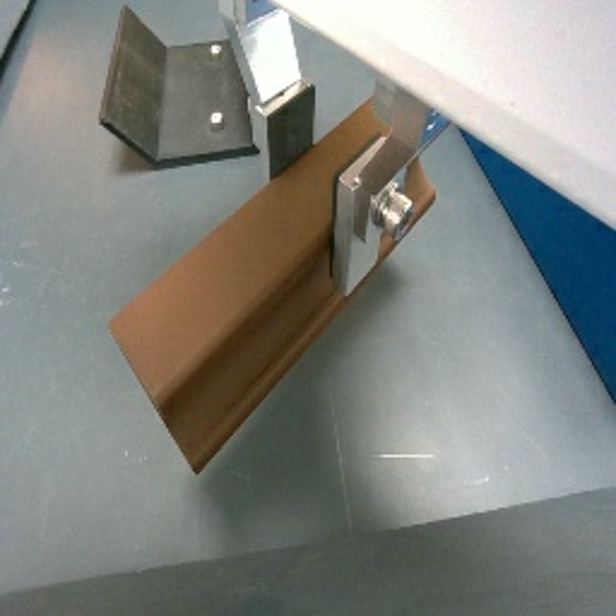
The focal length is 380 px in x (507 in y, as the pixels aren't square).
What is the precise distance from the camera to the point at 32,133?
0.301 meters

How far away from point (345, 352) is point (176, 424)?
4.39 inches

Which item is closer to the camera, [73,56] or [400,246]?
[400,246]

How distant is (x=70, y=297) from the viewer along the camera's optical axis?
0.755 ft

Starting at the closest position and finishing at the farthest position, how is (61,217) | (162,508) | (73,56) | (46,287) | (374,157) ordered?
1. (374,157)
2. (162,508)
3. (46,287)
4. (61,217)
5. (73,56)

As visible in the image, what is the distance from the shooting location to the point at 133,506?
0.579ft

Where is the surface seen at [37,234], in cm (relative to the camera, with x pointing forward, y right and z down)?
(25.3, -18.0, -3.7)

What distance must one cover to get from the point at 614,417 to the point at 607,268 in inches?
2.25

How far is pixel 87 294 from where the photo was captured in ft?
0.755

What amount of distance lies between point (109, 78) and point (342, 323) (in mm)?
213

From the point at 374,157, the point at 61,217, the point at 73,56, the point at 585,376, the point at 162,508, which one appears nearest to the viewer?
the point at 374,157

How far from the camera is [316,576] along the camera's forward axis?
143 mm

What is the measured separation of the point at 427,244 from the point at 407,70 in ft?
0.605

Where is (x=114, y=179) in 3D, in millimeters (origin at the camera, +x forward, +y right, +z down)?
(275, -137, -71)

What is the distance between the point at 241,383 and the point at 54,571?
0.377 feet

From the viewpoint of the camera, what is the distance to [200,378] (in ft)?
0.384

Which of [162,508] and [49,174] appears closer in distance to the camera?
[162,508]

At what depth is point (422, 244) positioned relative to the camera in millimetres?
241

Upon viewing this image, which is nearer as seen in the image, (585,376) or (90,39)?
(585,376)

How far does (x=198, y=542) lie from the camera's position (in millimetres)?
169

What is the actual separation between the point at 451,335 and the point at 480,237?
64 mm

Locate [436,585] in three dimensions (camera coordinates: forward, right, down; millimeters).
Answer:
(133, 48, 74)

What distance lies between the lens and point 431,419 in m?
0.191
